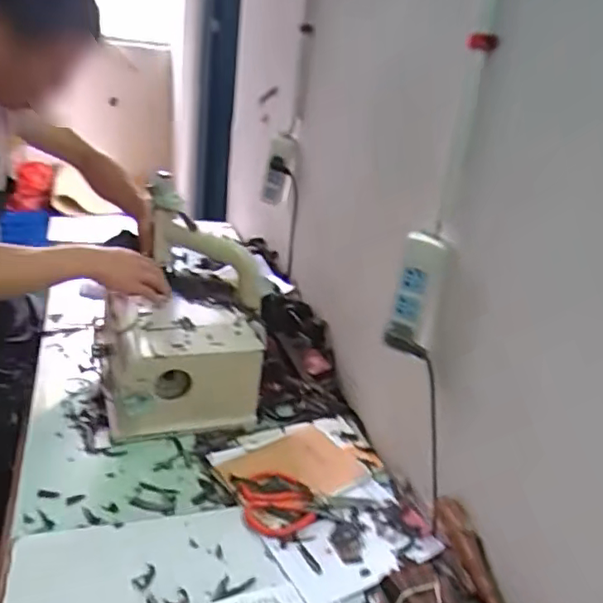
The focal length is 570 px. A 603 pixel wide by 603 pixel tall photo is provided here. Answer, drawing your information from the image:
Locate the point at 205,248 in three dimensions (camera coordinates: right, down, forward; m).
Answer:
(-0.178, -0.098, 1.058)

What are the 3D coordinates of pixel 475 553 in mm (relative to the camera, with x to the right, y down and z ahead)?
(211, 307, 692)

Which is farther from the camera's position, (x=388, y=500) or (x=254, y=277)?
(x=254, y=277)

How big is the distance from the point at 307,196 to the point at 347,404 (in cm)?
64.2

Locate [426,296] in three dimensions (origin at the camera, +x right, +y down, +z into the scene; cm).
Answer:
(16.9, -0.7, 76.7)

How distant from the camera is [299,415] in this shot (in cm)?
100.5

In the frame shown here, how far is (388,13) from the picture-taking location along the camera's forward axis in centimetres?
105.5

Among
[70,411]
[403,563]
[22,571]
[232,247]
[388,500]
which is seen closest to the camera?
[22,571]

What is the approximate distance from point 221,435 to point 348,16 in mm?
809

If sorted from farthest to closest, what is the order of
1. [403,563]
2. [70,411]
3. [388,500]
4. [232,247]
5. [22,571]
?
1. [232,247]
2. [70,411]
3. [388,500]
4. [403,563]
5. [22,571]

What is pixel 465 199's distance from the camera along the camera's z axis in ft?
2.561

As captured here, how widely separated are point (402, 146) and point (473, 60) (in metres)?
0.744

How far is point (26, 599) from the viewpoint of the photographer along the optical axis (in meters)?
0.625

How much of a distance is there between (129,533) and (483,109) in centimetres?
69.3

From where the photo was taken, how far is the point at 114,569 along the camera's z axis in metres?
0.670

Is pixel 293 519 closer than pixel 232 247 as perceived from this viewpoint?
Yes

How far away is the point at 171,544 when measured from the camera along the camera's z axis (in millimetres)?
716

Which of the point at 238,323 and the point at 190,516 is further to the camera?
the point at 238,323

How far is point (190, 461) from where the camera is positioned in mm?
859

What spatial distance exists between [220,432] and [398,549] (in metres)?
0.333

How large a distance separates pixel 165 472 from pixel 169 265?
40.9 cm

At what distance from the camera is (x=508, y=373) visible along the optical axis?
30.26 inches

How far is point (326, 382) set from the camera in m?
1.095
